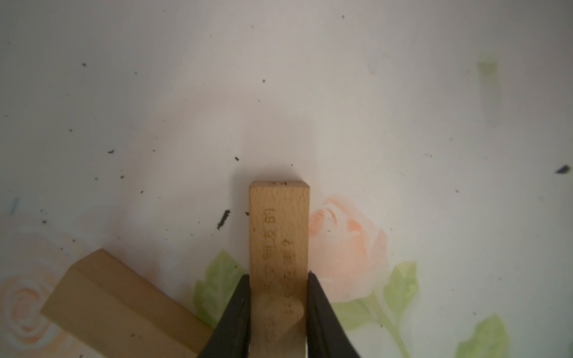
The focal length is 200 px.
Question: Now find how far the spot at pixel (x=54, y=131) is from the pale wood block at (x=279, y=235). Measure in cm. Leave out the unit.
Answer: 10.9

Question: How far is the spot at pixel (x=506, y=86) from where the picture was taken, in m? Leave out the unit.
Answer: 0.093

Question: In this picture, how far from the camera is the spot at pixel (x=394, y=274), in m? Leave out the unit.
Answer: 0.100

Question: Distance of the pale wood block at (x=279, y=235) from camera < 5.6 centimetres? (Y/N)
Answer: N.

